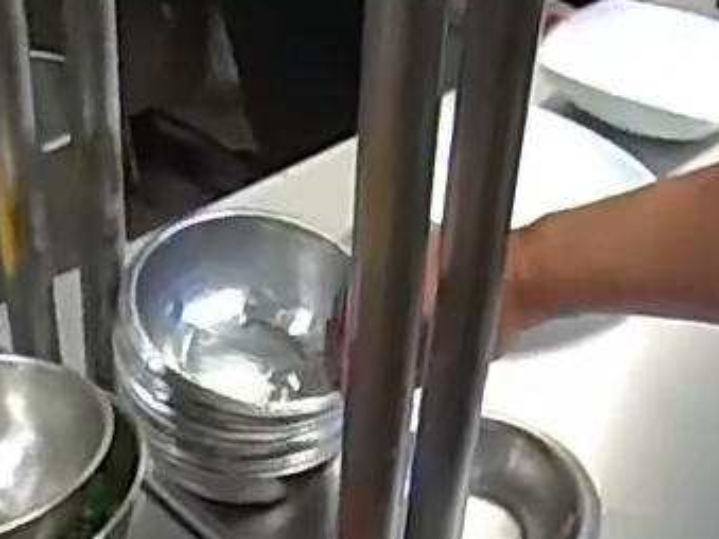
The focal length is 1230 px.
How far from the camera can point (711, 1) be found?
1.525 meters

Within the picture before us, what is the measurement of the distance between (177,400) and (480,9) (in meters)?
0.298

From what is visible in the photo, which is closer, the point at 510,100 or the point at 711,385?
the point at 510,100

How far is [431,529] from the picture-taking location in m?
0.817

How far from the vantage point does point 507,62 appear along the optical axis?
624mm

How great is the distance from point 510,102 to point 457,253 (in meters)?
0.116

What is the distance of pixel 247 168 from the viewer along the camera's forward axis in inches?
105.58

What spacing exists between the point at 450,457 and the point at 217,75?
171.2 cm

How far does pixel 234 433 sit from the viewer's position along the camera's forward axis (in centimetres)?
73.5

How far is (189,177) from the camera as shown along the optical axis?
8.886 ft

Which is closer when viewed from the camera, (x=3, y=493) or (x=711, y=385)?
(x=3, y=493)

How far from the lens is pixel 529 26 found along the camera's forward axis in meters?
0.603

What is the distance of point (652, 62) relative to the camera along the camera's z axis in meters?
1.200

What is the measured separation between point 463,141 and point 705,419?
0.384 m

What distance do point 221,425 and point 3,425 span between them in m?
0.126

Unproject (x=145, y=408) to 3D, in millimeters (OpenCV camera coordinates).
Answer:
(-132, 85, 760)

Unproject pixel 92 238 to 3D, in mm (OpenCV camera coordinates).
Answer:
(-181, -21, 826)

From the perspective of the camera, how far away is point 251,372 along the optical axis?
0.808 m

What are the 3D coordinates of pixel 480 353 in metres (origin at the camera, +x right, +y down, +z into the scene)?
(0.075, 0.052, 0.781)

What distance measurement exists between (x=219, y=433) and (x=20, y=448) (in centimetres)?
11.9
